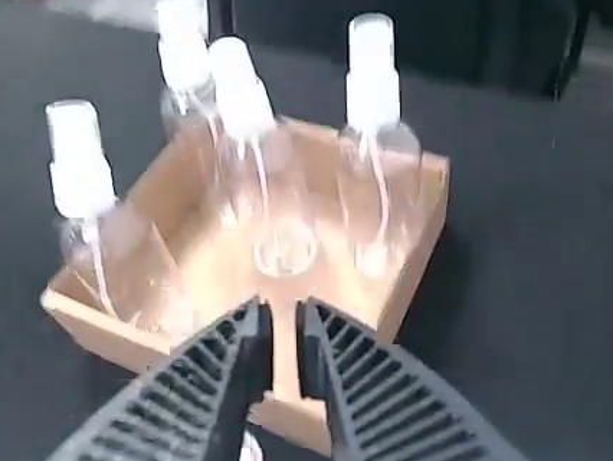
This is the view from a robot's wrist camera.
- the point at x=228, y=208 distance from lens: 0.372 meters
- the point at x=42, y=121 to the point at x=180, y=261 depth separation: 0.086 meters
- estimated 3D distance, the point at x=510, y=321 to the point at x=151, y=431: 0.259 meters
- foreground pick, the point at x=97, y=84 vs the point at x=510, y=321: the point at x=510, y=321
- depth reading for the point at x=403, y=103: 0.415 meters
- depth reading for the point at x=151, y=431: 0.093 meters
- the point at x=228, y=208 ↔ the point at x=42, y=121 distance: 0.168 meters
